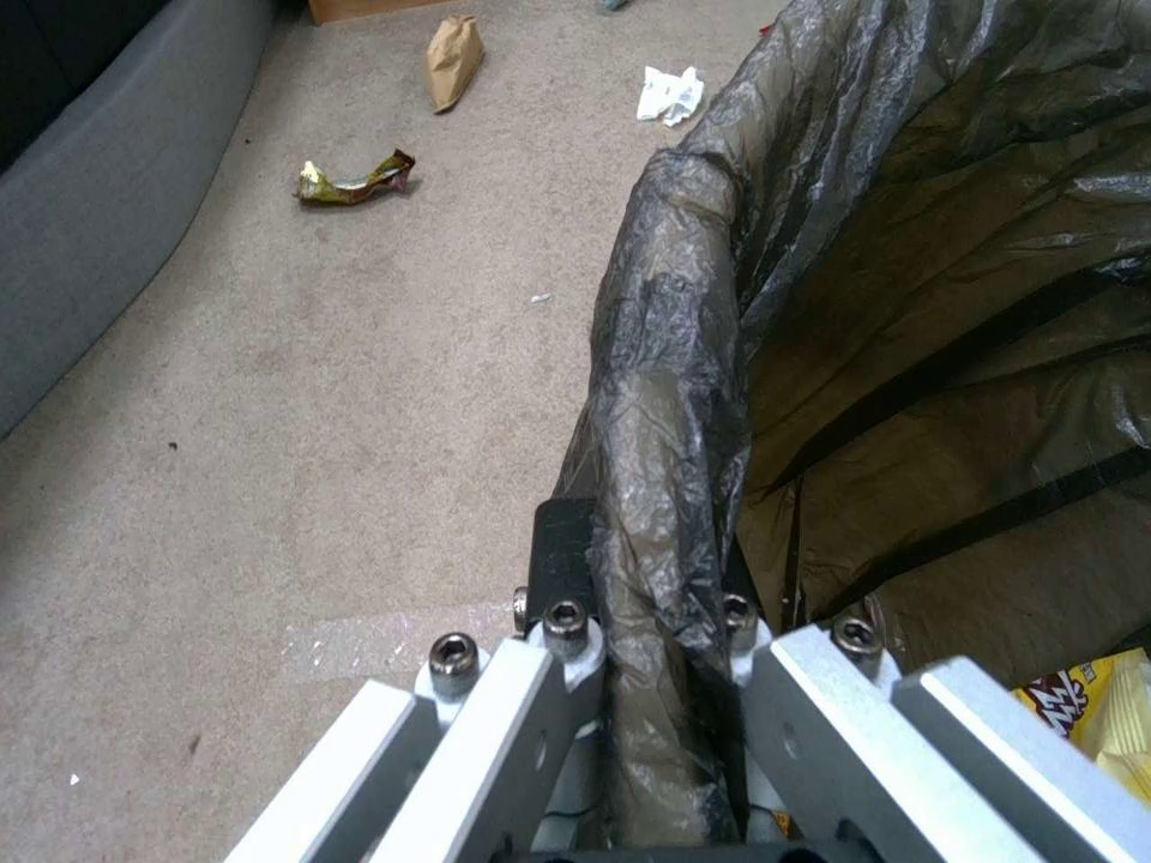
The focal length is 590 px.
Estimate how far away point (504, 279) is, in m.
0.780
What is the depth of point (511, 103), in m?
1.039
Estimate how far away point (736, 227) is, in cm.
15.1
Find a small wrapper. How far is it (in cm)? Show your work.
Location: (318, 189)
Edge pixels: (298, 186), (407, 173)
Span in pixels = √((407 - 298)² + (186 - 173)²) = 110 px
Physical span ≈ 16.5 cm
Distance from the camera = focal length × physical span / span in pixels = 590 × 16.5 / 110 = 88.5 cm
